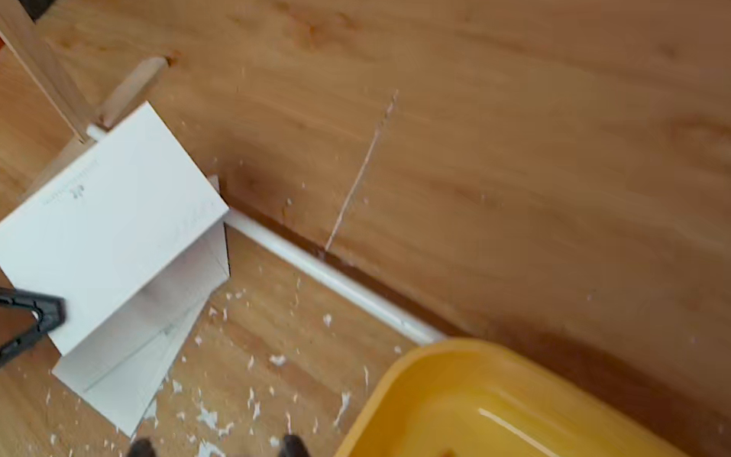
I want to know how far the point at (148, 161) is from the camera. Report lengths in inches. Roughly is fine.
13

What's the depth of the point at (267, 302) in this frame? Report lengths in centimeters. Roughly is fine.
40

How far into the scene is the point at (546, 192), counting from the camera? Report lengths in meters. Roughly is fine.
0.42

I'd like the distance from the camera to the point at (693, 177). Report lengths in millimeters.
415

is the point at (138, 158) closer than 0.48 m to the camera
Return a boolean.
true

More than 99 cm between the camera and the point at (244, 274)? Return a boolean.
false

